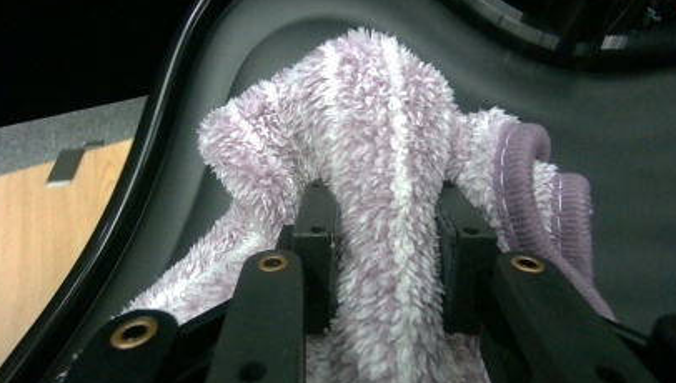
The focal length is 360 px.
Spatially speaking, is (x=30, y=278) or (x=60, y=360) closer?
(x=60, y=360)

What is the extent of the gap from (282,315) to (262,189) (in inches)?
1.96

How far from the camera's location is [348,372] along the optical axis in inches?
3.01

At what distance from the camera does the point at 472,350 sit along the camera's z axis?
0.08 m

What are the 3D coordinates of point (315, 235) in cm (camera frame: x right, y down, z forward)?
(-0.5, 0.9, 7.6)

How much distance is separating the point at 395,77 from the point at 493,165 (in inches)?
1.47

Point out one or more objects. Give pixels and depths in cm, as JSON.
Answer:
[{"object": "sock", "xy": [382, 184], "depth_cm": 8.9}]

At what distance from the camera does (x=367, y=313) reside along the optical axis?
7.8cm

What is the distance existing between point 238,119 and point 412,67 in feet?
0.17

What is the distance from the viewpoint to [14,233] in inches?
12.15

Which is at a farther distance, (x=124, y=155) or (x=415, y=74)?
(x=124, y=155)

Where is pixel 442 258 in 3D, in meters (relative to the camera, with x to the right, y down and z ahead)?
(0.024, 0.016, 0.084)

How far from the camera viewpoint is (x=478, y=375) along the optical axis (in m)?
0.08

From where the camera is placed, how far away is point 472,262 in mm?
76

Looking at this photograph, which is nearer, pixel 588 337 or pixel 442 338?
pixel 588 337

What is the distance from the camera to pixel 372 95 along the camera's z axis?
96 millimetres

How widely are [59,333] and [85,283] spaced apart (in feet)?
0.06

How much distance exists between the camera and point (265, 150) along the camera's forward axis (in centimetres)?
10.4
